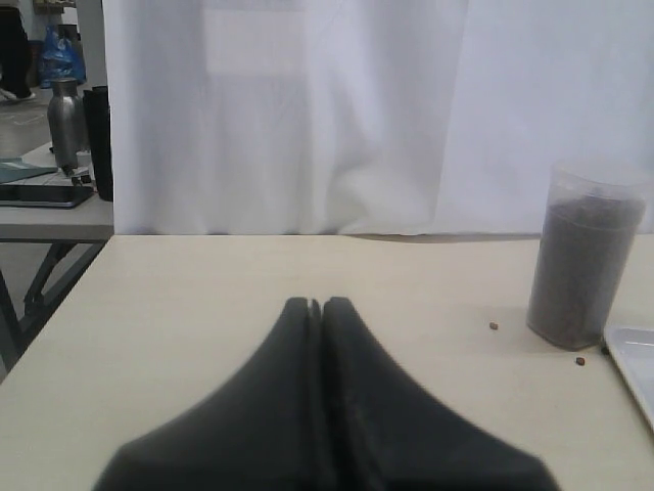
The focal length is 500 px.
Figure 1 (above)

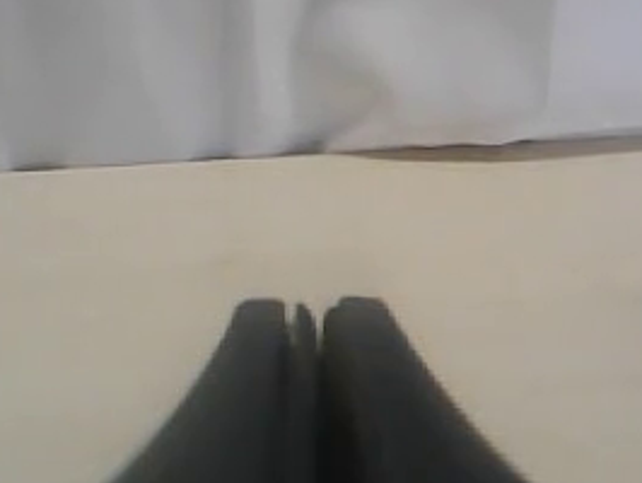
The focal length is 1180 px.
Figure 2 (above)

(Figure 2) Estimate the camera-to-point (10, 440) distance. about 496 millimetres
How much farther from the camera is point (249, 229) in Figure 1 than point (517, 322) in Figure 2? 196 millimetres
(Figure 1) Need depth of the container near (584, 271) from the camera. about 468 millimetres
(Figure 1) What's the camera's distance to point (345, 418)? about 67 millimetres
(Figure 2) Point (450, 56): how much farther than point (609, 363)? about 156 millimetres
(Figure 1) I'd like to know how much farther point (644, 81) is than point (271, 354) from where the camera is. about 597 millimetres
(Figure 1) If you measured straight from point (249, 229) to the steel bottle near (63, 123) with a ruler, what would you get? about 553 millimetres
